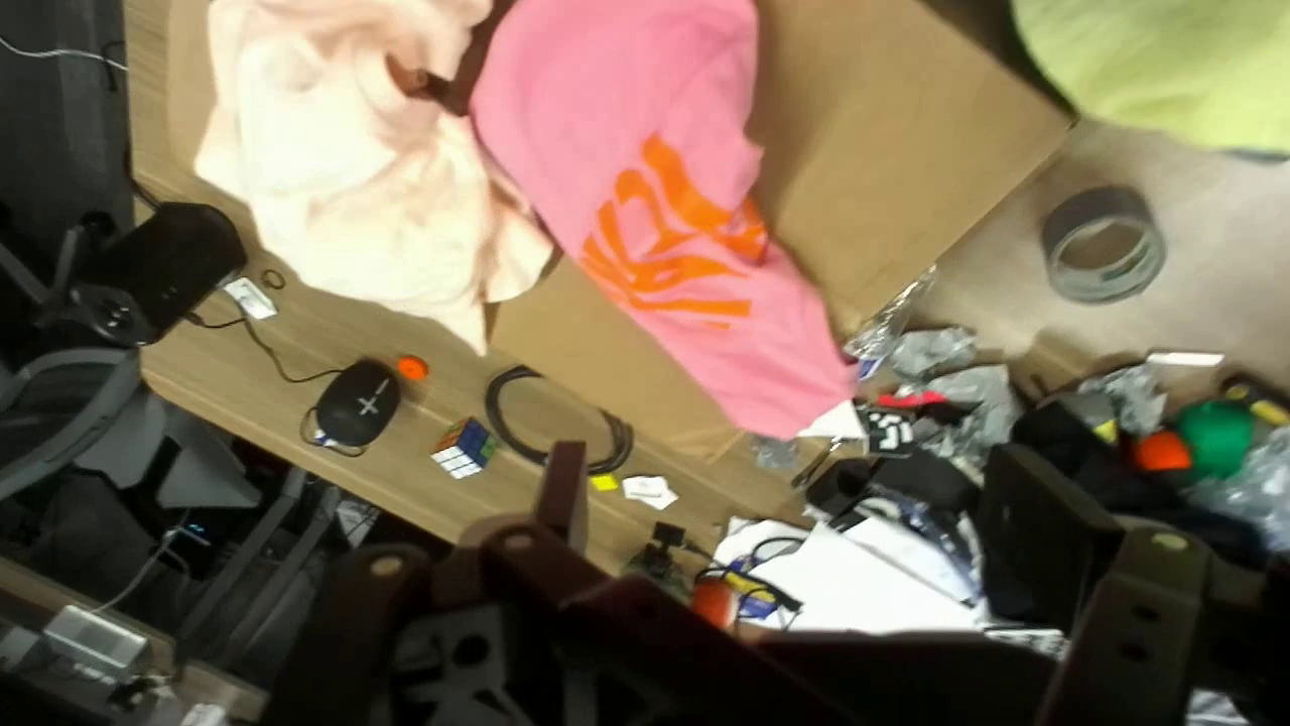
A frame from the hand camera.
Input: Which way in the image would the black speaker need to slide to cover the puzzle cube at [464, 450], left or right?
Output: right
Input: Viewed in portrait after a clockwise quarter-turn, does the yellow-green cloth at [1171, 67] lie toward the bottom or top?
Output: bottom
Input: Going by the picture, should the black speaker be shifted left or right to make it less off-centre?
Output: right
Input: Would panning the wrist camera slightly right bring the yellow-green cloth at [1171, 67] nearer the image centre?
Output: yes
